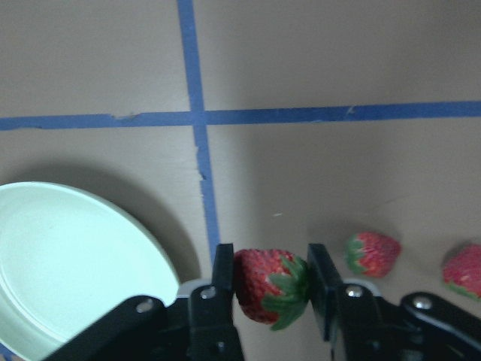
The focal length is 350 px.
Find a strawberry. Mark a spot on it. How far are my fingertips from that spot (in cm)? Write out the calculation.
Where the fingertips would meet: pixel (271, 264), depth ~ 15.9 cm
Strawberry: pixel (373, 252), depth ~ 22.9 cm
Forward = object depth - fingertip depth = 22.9 - 15.9 = 7.0 cm
Right of the fingertips ~ 7.1 cm
Down from the fingertips ~ 0.9 cm
Total distance = sqrt(forward**2 + right**2 + down**2) = sqrt(7.0**2 + 7.1**2 + 0.9**2) = 10.0 cm
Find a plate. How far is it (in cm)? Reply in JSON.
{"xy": [77, 256], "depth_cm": 28.9}
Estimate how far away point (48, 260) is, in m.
0.295
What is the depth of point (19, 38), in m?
0.234
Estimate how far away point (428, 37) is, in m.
0.199
